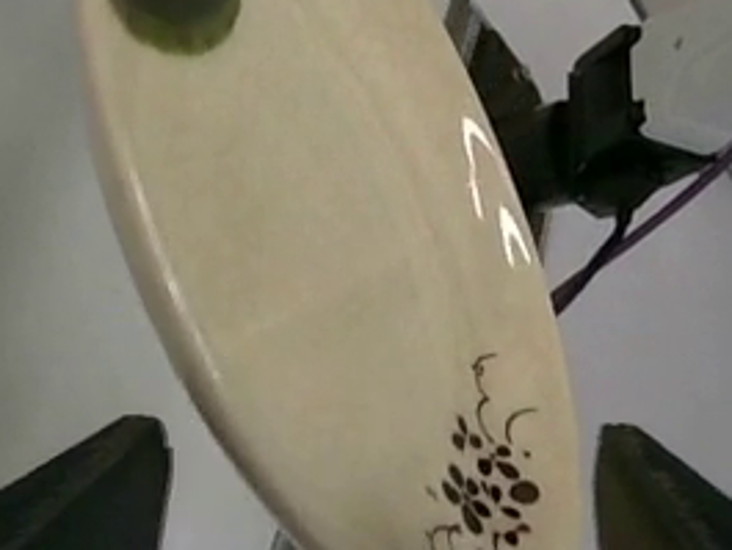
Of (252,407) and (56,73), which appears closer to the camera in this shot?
(252,407)

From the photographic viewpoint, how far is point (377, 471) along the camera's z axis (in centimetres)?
17.4

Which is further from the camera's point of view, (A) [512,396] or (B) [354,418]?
(A) [512,396]

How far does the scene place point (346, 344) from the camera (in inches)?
7.35

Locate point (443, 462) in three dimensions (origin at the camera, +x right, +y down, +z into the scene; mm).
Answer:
(14, 34, 196)

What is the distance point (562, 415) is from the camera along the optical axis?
0.747 ft

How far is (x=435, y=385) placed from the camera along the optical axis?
0.208 metres

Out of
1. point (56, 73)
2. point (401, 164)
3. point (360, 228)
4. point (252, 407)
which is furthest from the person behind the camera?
point (56, 73)

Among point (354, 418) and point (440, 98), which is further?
point (440, 98)

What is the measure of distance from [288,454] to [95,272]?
0.991 ft

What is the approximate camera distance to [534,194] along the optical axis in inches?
25.40

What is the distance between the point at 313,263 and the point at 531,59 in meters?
0.604

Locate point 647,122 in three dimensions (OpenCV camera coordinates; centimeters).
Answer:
(14.4, -7.7, 55.1)

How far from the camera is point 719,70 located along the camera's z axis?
0.511 metres

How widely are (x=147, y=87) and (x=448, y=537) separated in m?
0.087

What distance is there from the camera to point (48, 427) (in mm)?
405

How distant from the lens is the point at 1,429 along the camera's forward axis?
390mm

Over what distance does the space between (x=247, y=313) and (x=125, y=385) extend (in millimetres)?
292

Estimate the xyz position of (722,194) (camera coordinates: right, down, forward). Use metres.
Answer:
(0.343, -0.077, 1.033)

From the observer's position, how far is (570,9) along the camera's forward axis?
32.58 inches

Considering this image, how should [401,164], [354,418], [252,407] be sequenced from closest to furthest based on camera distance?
[252,407] < [354,418] < [401,164]

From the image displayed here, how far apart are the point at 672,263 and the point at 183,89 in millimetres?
796

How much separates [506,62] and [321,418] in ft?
1.934
